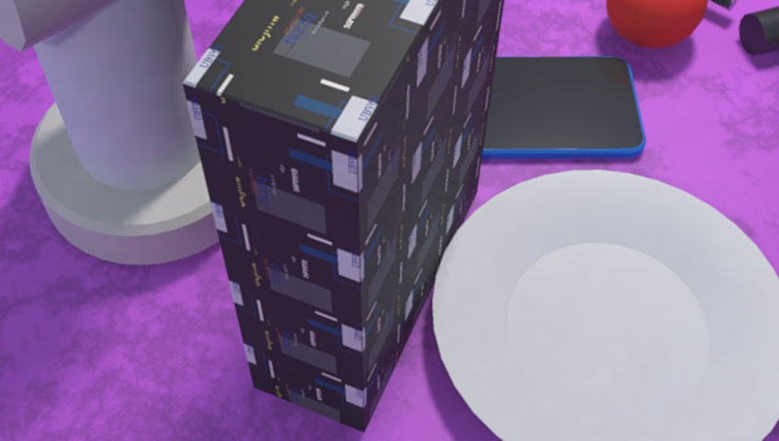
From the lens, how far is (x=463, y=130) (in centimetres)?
44.8

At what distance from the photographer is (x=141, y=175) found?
49.9cm

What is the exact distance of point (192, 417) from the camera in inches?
18.65

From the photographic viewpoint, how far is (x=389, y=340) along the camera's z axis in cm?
44.9

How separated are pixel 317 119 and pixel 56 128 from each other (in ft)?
0.94

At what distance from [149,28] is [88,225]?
121mm

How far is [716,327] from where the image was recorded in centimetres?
49.9

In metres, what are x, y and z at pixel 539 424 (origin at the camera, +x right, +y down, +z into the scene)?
(0.071, 0.096, 0.461)

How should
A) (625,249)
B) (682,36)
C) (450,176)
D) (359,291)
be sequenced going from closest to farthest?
(359,291)
(450,176)
(625,249)
(682,36)

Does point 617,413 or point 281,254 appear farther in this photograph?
point 617,413

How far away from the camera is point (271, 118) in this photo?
0.30 meters

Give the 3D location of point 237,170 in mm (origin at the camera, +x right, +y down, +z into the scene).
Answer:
(-51, -17, 331)

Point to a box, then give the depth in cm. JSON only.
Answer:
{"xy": [340, 178], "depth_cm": 31.0}

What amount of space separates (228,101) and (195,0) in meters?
0.36

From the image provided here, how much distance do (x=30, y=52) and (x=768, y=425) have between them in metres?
0.47

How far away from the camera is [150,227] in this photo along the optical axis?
0.50 meters

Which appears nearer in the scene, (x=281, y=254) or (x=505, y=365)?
(x=281, y=254)

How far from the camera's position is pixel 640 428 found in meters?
0.47
